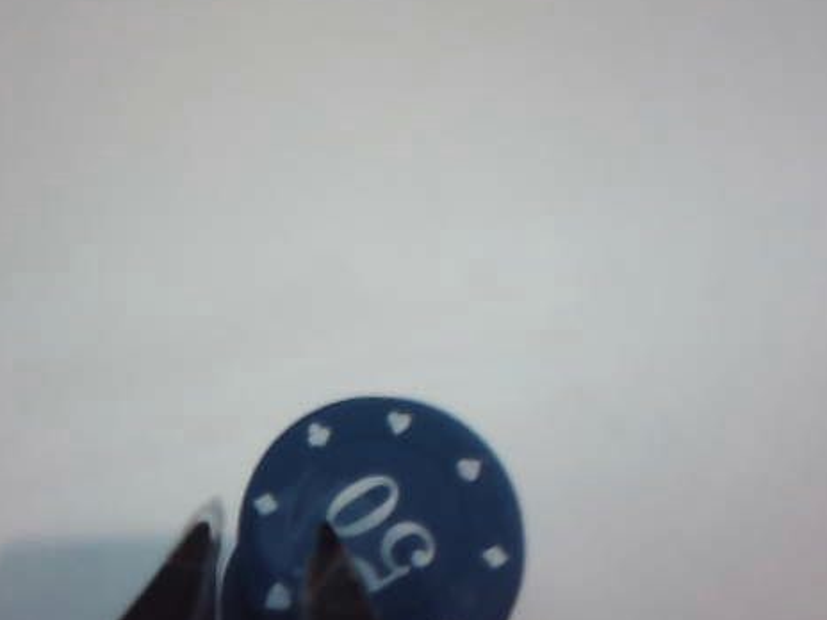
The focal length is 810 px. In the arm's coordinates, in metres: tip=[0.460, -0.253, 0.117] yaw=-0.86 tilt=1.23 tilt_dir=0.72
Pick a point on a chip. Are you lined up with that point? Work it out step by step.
Chip: at (384, 524)
Going straight down, the gripper lands at: (270, 598)
Error right in the image ~ 0.015 m
Error up in the image ~ 0.010 m
Image right, in the arm's axes = (cos(yaw), sin(yaw)) = (cos(-0.86), sin(-0.86)) = (0.652, -0.758)
Image up, in the arm's axes = (-sin(yaw), cos(yaw)) = (0.758, 0.652)
Move = error right * image right + error up * image up = 0.015 * (0.652, -0.758) + 0.010 * (0.758, 0.652) = (0.017, -0.005) m
Target = tip + move = (0.460, -0.253) + (0.017, -0.005) = (0.477, -0.258) m
Distance to move = sqrt(0.017**2 + (-0.005)**2) = 0.018 m
Lined up (within 0.02 m)? 0.018 < 0.02, so yes
